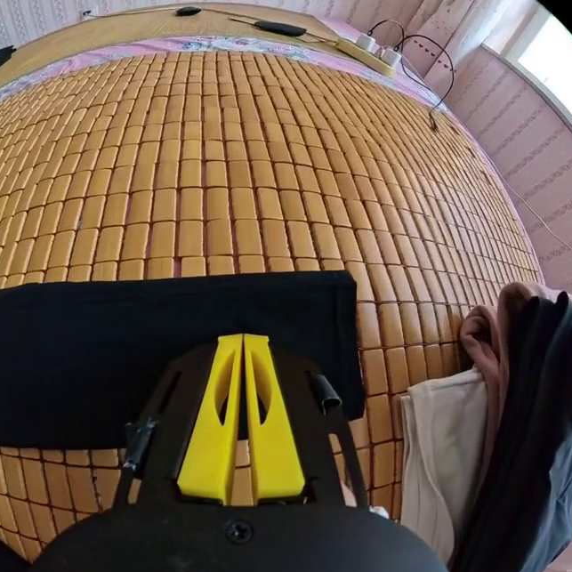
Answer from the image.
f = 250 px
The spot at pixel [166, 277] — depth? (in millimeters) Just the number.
197
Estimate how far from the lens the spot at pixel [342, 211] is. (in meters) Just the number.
0.282
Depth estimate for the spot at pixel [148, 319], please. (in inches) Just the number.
6.6
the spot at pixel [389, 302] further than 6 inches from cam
yes
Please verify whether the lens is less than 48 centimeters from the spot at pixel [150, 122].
yes
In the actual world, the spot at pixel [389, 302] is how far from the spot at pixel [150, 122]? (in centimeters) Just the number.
37.4
